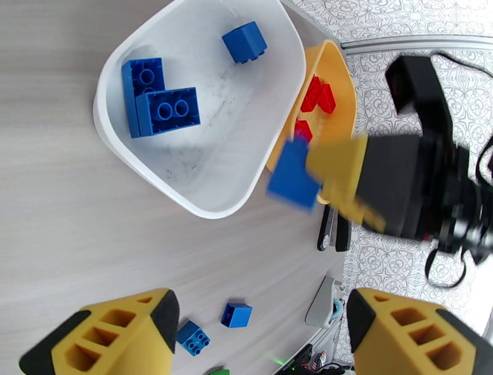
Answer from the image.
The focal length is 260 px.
Prompt: In the image, to move the blue brick at x=236, y=314 to the blue lego at x=245, y=43, is the direction down or up?
Response: Up.

Prompt: If the goal is clearance from the blue brick at x=236, y=314, is the correct sideways move for the gripper right or left?
Response: Right.

Prompt: To close up the space between the gripper and the blue lego at x=245, y=43, which way should the gripper move sideways?
Response: Left.

